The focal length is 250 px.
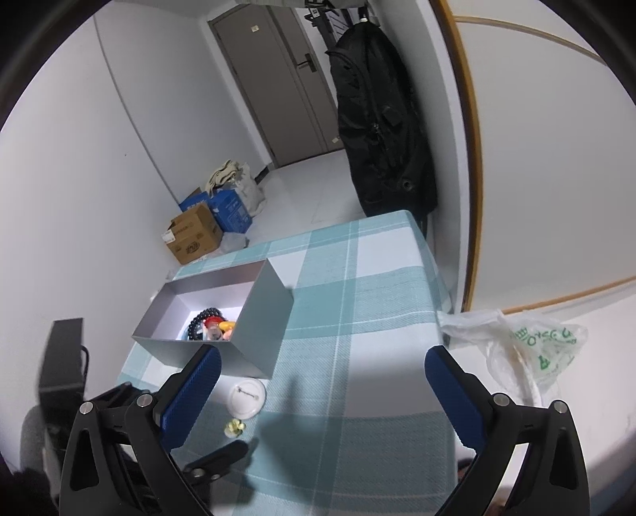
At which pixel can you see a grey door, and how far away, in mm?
[286,83], 1814 mm

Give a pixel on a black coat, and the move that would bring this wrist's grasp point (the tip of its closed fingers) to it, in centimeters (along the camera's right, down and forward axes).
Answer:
[378,131], offset (9.0, -27.8, 22.3)

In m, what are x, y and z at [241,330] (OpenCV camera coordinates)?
(-0.064, 0.042, 0.179)

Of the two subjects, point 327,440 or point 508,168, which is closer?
point 327,440

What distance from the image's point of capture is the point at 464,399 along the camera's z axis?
65mm

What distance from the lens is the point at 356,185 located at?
498 millimetres

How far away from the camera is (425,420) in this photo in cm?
13.2

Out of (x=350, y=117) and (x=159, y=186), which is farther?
(x=159, y=186)

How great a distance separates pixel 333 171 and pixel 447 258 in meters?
1.57

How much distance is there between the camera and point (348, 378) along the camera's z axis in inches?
7.09

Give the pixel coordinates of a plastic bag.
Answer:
[533,349]

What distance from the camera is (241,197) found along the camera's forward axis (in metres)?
1.48

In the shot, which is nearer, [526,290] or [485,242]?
[485,242]

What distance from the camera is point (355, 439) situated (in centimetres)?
14.0

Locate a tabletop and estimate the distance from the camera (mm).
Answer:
[370,302], 229 mm

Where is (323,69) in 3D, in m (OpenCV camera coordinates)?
(-0.005, -1.921, 1.676)

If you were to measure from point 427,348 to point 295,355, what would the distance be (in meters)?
0.12

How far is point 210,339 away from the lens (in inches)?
9.63

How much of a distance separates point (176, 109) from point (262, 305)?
1.85 meters

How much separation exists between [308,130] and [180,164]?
4.557ft

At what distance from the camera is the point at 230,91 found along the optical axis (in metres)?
1.82
